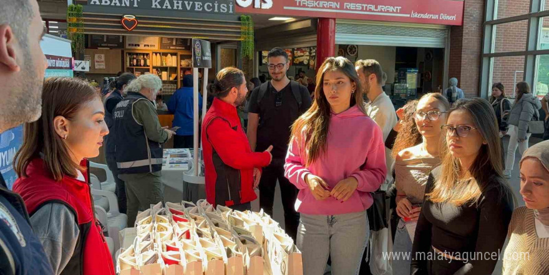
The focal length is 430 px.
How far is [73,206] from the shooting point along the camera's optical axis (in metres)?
1.42

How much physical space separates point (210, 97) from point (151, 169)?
3.51 m

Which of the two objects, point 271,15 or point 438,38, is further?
point 438,38

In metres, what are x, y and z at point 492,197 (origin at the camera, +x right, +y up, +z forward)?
(0.91, -0.25, 1.82)

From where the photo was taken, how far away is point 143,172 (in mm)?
3811

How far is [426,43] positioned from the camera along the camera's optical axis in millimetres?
12375

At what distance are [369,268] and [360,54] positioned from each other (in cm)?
1277

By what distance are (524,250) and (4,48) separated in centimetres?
181

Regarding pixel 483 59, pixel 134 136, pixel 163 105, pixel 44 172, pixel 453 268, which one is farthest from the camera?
pixel 483 59

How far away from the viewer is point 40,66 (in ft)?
2.76

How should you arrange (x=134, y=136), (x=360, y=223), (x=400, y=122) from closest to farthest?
(x=360, y=223)
(x=400, y=122)
(x=134, y=136)

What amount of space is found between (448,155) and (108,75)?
1098 centimetres

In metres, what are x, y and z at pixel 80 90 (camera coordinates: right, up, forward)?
(-0.71, 0.17, 1.60)

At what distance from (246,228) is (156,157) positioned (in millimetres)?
1882

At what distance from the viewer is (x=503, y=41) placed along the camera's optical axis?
12.1 meters

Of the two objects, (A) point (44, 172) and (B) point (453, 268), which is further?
(B) point (453, 268)

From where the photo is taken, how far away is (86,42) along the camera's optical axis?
11188 millimetres

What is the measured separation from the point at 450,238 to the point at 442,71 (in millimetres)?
13520

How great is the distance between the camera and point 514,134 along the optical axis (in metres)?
7.62

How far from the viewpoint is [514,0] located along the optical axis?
1192 cm

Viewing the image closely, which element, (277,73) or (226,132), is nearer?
(226,132)

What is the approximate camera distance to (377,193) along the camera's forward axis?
8.86 ft

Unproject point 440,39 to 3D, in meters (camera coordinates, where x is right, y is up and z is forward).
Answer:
(4.78, 2.82, 12.55)
